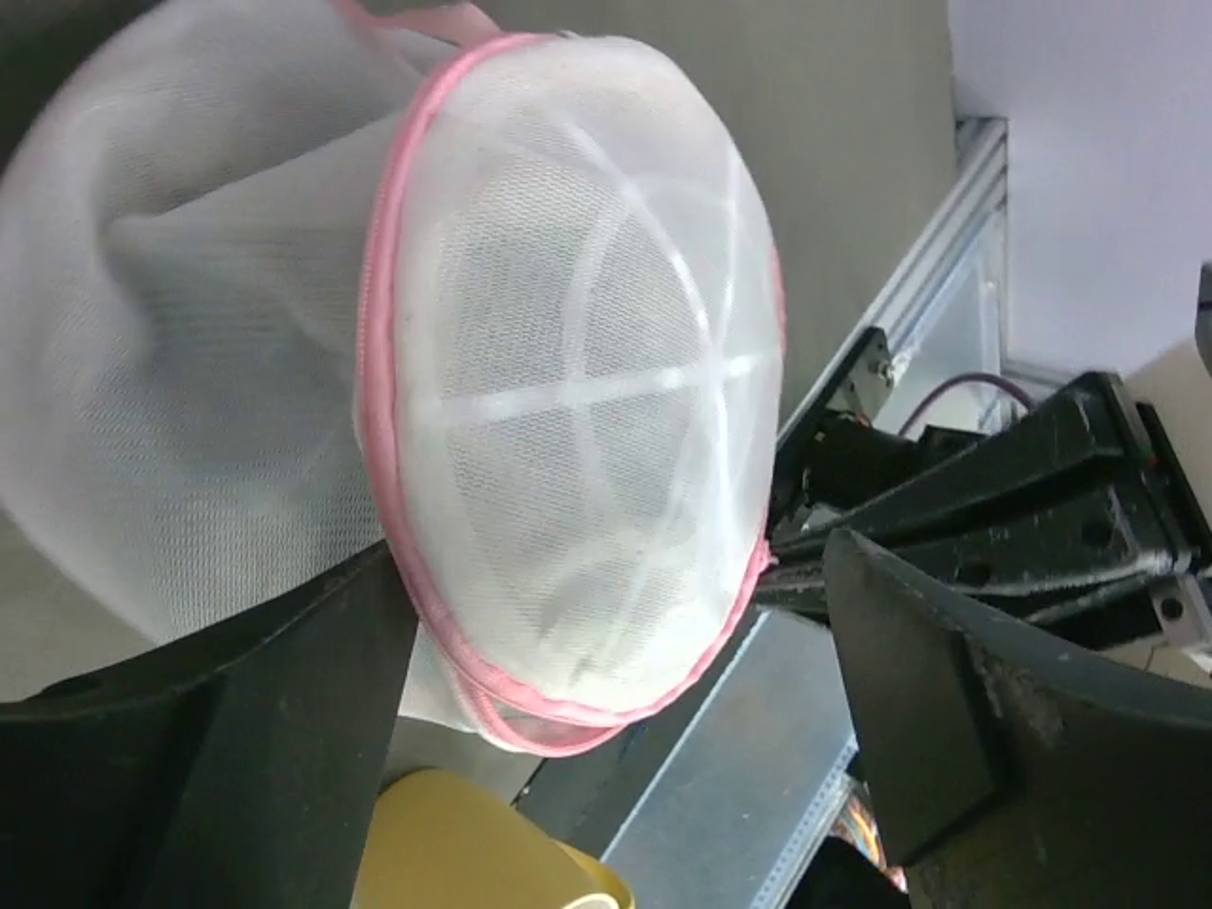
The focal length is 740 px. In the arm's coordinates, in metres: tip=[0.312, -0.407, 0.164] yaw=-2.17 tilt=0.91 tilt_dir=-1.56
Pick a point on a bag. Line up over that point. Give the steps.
Bag: pixel (570, 379)
Spot straight below the gripper: (620, 550)
Error right in the image ≈ -0.010 m
Error up in the image ≈ 0.037 m
Image right, in the arm's axes = (cos(yaw), sin(yaw)) = (cos(-2.17), sin(-2.17)) = (-0.564, -0.826)
Image up, in the arm's axes = (-sin(yaw), cos(yaw)) = (0.826, -0.564)
Move = error right · image right + error up · image up = -0.010 · (-0.564, -0.826) + 0.037 · (0.826, -0.564) = (0.036, -0.013) m
Goal = tip + move = (0.312, -0.407) + (0.036, -0.013) = (0.348, -0.420) m
Distance to move = √(0.036² + (-0.013)²) = 0.038 m
Lined up to begin with (within 0.02 m)? 0.038 ≥ 0.02, so no
